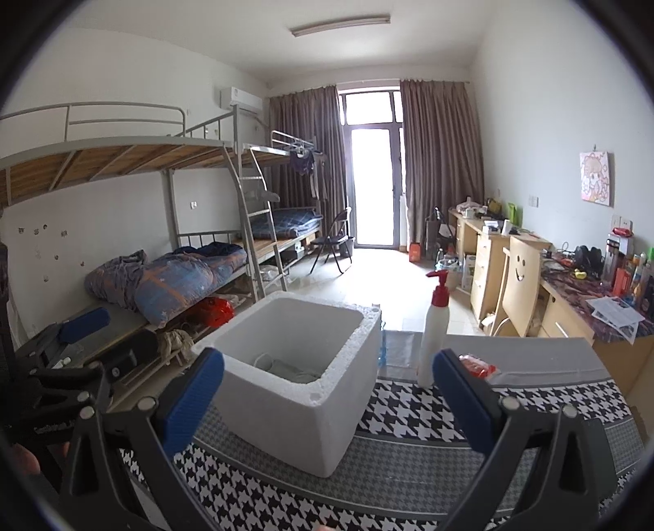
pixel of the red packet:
(475, 366)
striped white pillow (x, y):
No striped white pillow visible.
